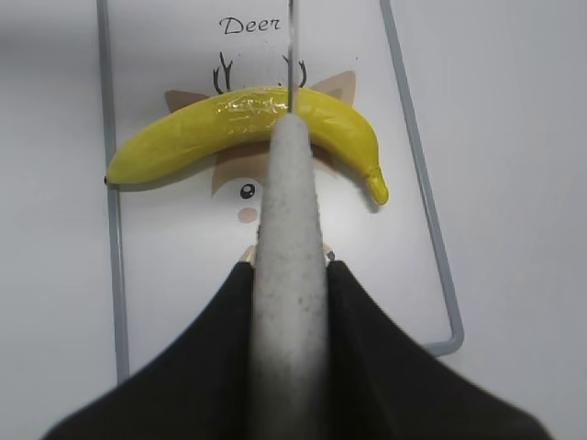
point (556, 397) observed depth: 0.295 m
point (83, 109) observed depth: 0.324 m
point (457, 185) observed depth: 0.320 m
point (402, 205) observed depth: 0.312 m
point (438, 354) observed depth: 0.292 m
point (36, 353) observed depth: 0.289 m
